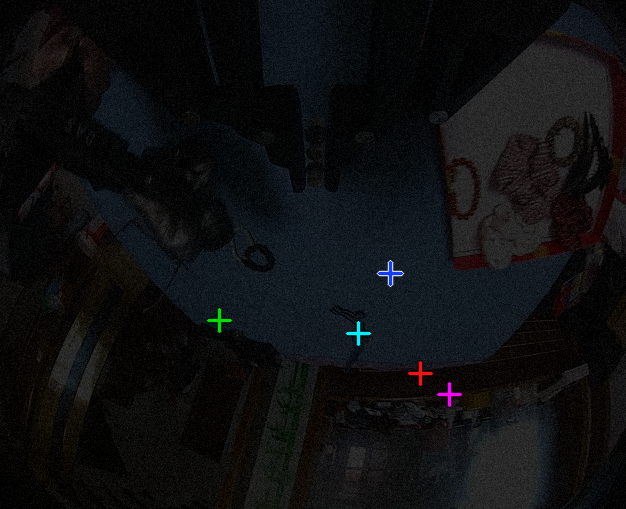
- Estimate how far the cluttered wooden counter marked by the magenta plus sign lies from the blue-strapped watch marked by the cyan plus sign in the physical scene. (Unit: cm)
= 48.5
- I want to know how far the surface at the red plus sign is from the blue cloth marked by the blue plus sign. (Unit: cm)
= 58.4
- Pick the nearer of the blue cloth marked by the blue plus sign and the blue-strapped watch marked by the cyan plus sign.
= blue cloth
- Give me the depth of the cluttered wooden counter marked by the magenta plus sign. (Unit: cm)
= 59.8
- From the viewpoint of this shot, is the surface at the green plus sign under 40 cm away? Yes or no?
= no
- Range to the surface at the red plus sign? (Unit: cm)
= 68.6
